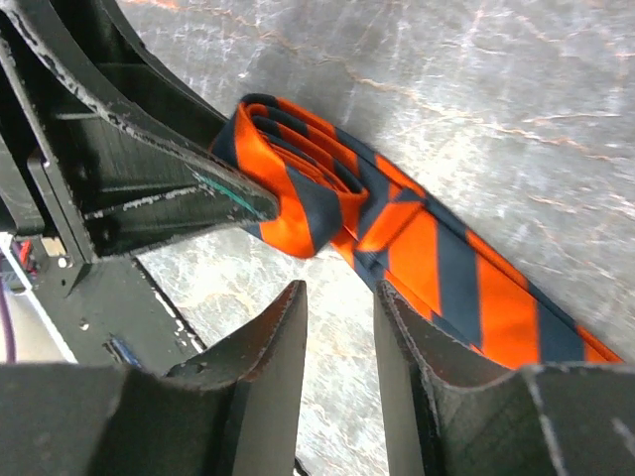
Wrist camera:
What's the z-distance of the spot at pixel (x=422, y=79) from the camera?
around 21.1 centimetres
Is the spot at pixel (x=306, y=410) farther from the camera than the spot at pixel (x=157, y=327)? (yes/no)
no
the depth at the spot at pixel (x=405, y=159)?
around 21.8 centimetres
Give me the depth of the spot at pixel (x=363, y=265).
around 22.7 centimetres
Work out how far the spot at pixel (x=619, y=219) is from the camera's viewpoint.
around 17.0 centimetres
Estimate the distance between the camera and the spot at pixel (x=479, y=215).
around 19.9 centimetres
Tell me the distance between the spot at pixel (x=479, y=215) and the spot at pixel (x=422, y=79).
around 7.4 centimetres
